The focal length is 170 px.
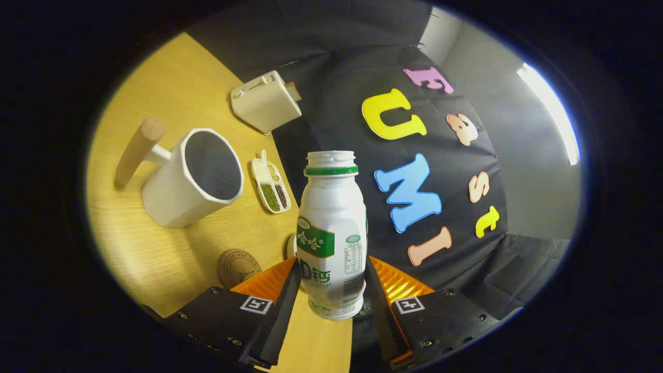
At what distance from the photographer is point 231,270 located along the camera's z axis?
18.3 centimetres

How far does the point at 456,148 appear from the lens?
0.756 meters

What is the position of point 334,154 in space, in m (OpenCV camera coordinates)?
(0.000, -0.027, 0.103)

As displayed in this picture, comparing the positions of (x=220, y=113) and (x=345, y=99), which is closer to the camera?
(x=220, y=113)

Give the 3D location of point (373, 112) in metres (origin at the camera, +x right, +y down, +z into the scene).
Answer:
(0.201, -0.492, 0.799)

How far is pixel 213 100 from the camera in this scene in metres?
0.338

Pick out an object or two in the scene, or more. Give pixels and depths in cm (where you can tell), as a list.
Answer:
- wooden handle (140, 150)
- cream boxy toaster (265, 101): 41.3 cm
- green neck ring (331, 171)
- light wooden table (155, 248)
- round brown coaster (237, 267): 19.7 cm

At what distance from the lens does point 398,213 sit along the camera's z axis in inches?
30.74

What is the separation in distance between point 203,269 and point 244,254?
8.8 cm

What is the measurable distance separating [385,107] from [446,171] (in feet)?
1.691

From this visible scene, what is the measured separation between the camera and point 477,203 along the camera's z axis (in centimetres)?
73.9

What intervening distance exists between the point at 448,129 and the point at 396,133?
0.356m

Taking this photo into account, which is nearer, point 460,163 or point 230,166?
point 230,166

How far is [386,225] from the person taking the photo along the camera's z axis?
786mm

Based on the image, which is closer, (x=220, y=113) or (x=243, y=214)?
(x=243, y=214)

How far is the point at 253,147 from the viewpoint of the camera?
0.517 metres

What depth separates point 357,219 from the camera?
0.108 metres

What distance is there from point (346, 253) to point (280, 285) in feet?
0.171
